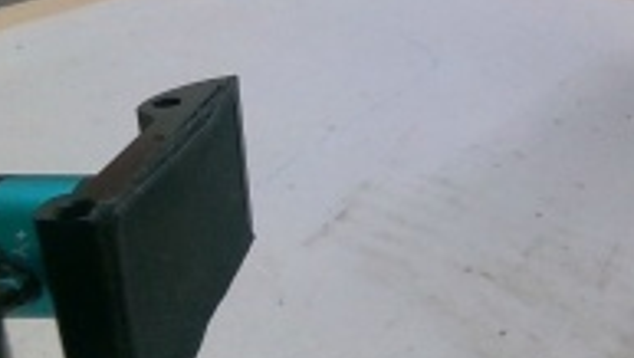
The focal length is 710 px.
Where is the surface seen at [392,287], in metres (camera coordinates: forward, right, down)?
(0.249, 0.027, 0.037)

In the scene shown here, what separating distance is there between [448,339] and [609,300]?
0.063m

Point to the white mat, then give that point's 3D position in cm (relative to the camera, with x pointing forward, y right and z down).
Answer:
(484, 215), at (28.3, 6.8, 1.5)

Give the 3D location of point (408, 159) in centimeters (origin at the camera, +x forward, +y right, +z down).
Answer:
(31.5, 4.1, -0.9)

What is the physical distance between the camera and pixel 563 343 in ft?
0.746

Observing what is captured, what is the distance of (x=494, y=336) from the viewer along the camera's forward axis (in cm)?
23.0

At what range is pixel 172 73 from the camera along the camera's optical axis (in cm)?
37.7

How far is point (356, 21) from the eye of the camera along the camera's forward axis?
44.4 centimetres

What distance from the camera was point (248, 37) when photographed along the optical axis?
419mm

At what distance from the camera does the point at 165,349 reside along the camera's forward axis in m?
0.080

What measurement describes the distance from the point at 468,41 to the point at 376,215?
18.7cm

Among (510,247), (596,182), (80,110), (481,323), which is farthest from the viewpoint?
(80,110)

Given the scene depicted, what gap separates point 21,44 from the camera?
0.399 metres

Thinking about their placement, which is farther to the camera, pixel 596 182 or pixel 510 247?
pixel 596 182

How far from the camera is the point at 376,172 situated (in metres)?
0.307

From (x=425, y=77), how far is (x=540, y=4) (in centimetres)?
16.1

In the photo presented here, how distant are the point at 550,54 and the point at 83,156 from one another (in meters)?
0.265

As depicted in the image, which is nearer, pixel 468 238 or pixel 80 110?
pixel 468 238
